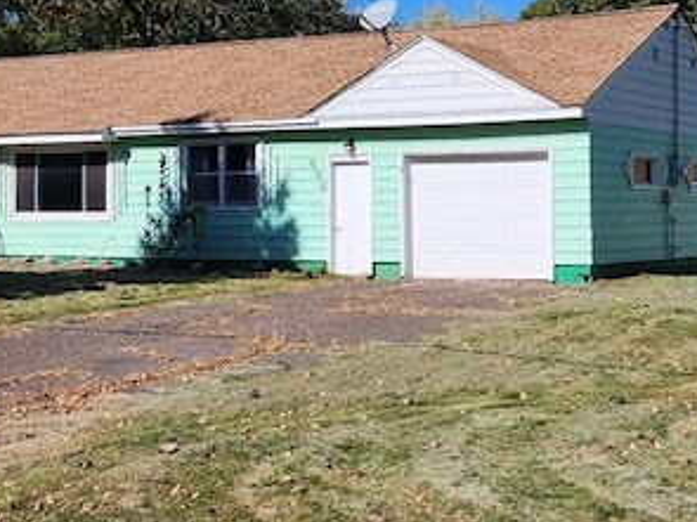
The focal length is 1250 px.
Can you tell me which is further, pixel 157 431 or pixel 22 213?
pixel 22 213

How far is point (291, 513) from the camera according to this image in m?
6.40

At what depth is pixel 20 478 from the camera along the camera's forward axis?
7.24 metres

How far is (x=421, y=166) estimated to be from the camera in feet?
67.2

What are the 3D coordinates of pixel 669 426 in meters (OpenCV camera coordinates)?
(2.19, 1.13, 8.36)

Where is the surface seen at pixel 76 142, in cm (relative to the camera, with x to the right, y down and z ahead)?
(-518, -227, 2445)

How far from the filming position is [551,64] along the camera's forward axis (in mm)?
20449

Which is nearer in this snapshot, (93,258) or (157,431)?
(157,431)

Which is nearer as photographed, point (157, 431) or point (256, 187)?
point (157, 431)

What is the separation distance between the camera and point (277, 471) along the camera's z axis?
7254 mm

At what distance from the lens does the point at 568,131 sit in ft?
61.8

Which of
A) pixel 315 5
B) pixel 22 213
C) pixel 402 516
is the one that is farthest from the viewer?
pixel 315 5

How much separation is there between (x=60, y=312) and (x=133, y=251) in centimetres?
836

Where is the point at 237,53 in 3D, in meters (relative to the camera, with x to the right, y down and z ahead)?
(-2.37, -4.47, 27.04)

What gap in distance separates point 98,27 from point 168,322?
30379 millimetres

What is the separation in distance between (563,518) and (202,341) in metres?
7.27

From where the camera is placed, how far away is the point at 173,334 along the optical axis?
44.6 feet

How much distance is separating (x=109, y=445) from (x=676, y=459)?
3.51 meters

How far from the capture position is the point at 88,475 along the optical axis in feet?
23.8

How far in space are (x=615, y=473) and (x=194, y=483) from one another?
2.37 m

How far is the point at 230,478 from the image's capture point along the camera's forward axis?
7112mm

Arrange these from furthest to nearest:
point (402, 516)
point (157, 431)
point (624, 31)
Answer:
point (624, 31), point (157, 431), point (402, 516)

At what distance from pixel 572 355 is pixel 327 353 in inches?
91.5
